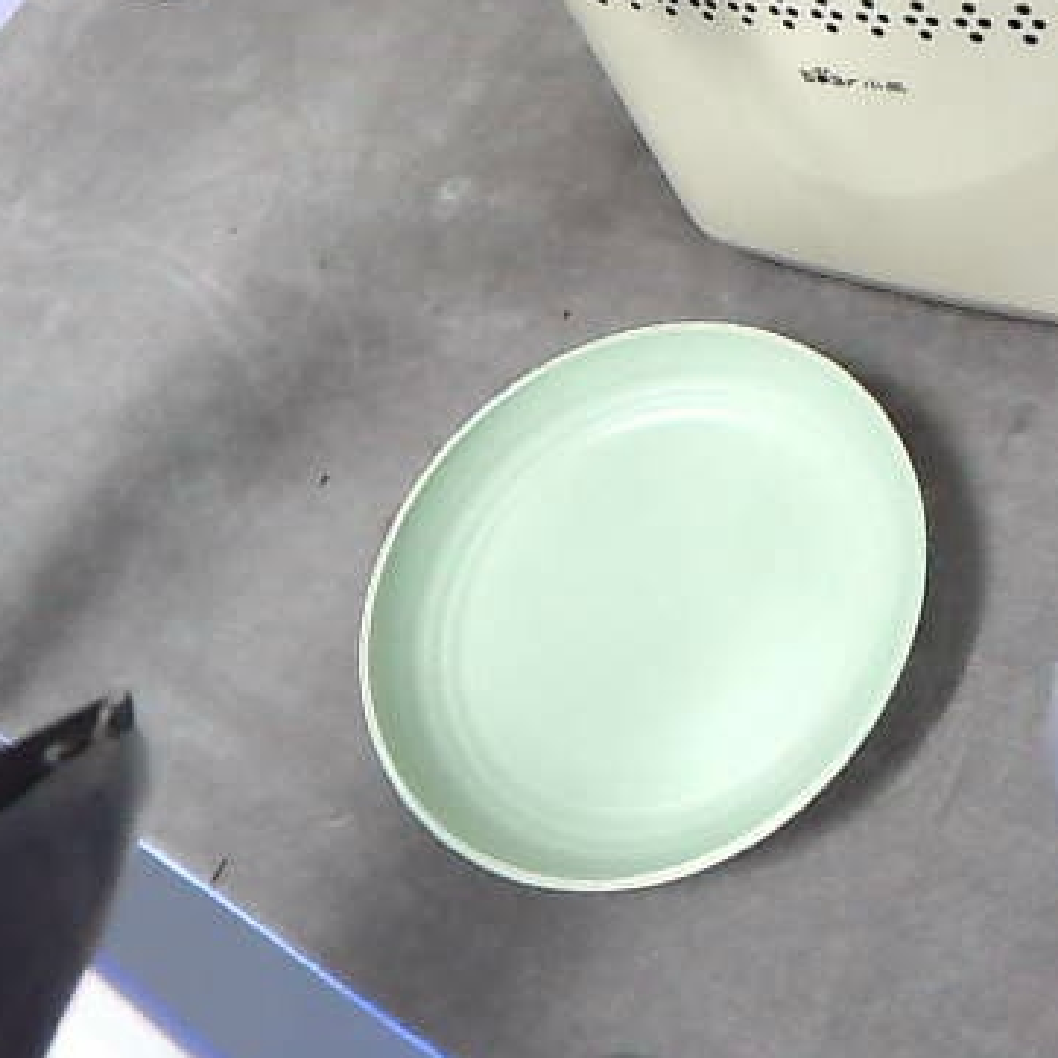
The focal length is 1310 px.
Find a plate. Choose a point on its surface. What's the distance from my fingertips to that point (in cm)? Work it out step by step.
Where the fingertips would meet: pixel (609, 729), depth ≈ 13.4 cm
Plate: pixel (647, 600), depth ≈ 44.1 cm
Ahead = object depth - fingertip depth = 44.1 - 13.4 = 30.7 cm
Right of the fingertips ≈ 1.2 cm
Down from the fingertips ≈ 1.6 cm
Straight-line distance = √(ahead² + right² + down²) = √(30.7² + 1.2² + 1.6²) = 30.8 cm
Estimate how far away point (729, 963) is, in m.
0.379
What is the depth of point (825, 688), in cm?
39.0
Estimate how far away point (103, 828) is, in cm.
11.7
